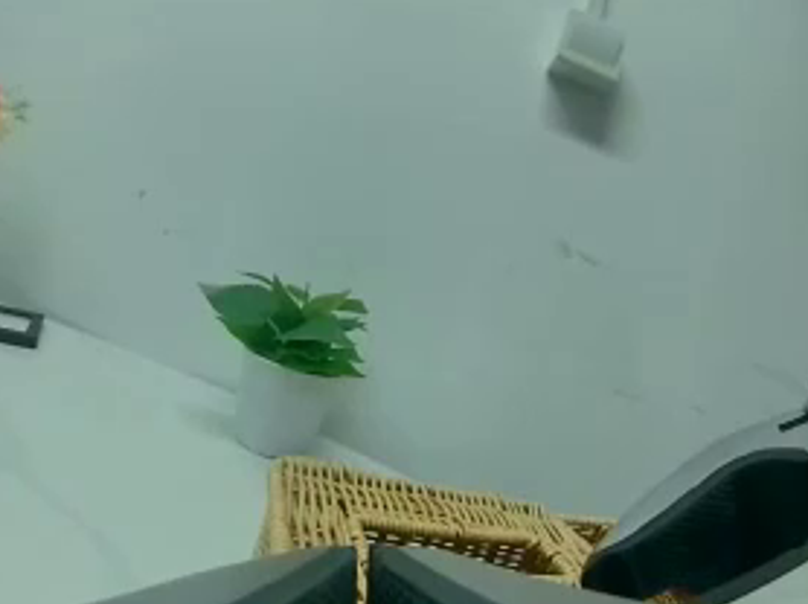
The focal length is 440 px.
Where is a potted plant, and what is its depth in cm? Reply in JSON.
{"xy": [295, 332], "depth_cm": 40.9}
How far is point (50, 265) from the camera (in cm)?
57.7
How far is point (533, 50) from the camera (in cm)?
54.5
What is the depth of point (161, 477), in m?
0.324
